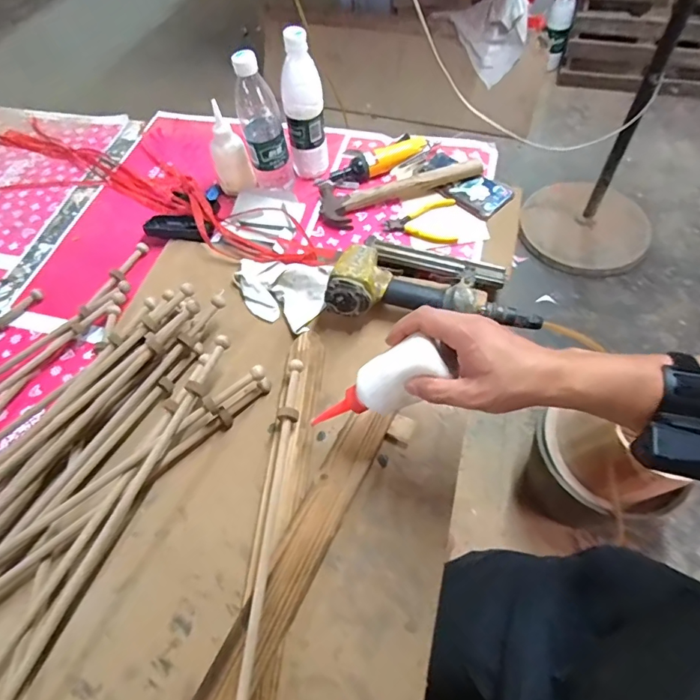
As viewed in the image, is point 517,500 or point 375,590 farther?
point 517,500

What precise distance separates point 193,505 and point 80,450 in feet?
0.511

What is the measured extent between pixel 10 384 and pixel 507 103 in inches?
66.11

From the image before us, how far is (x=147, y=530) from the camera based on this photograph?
0.526 meters

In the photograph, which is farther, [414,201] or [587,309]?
[587,309]

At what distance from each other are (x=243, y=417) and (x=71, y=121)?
76.2 cm

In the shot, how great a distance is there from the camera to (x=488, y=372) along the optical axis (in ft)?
1.332

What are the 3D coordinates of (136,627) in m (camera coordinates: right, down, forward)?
(-0.215, 0.280, 0.479)

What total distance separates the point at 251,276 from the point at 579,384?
0.458 m

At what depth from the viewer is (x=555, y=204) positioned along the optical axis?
1466 mm

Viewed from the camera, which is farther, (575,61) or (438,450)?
(575,61)

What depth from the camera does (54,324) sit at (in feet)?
2.287

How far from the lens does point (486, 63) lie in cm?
157.7

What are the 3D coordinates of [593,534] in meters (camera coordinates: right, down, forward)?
(0.539, 0.408, 1.048)

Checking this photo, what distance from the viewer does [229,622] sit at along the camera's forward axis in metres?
0.476

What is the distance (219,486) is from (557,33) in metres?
1.918

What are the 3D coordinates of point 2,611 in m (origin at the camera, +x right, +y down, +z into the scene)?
(-0.353, 0.266, 0.482)

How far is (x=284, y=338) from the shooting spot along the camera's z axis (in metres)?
0.639

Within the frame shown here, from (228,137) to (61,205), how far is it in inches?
13.15

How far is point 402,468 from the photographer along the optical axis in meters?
0.540

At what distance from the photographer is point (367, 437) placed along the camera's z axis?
0.547 meters

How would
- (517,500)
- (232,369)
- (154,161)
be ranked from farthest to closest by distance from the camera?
(517,500) → (154,161) → (232,369)

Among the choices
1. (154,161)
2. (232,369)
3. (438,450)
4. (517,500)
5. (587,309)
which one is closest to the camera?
(438,450)
